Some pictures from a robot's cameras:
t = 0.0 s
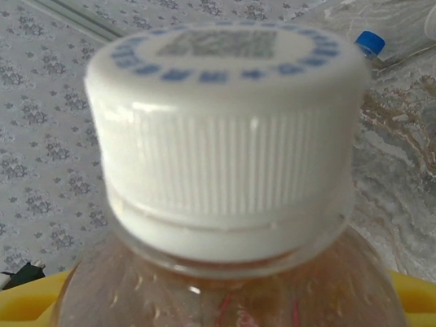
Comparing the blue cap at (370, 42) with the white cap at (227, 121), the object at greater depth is the blue cap.
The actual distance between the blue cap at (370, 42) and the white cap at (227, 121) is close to 0.368 m.
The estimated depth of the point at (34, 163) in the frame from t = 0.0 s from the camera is 0.642 m.
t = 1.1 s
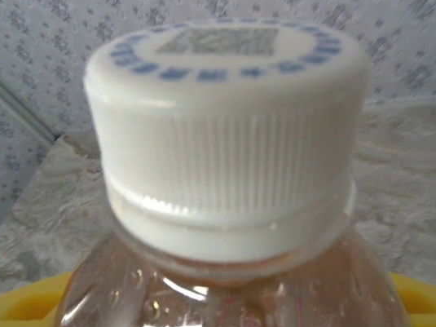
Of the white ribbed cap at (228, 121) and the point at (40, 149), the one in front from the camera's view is the white ribbed cap at (228, 121).
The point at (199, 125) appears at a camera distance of 0.061 m.
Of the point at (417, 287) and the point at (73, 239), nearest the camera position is the point at (417, 287).
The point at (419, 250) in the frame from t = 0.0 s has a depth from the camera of 0.294 m.
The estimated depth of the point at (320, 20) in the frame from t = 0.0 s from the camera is 0.488 m.
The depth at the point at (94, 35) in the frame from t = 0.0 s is 0.714 m.
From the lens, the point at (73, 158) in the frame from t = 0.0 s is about 0.686 m away.
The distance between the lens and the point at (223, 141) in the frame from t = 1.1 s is 0.063 m.
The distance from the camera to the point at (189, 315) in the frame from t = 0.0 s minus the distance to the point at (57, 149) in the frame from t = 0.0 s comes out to -0.609 m.
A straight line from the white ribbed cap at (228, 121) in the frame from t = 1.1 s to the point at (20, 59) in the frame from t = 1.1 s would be 0.803 m long.
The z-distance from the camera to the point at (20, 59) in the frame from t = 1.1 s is 0.693 m.
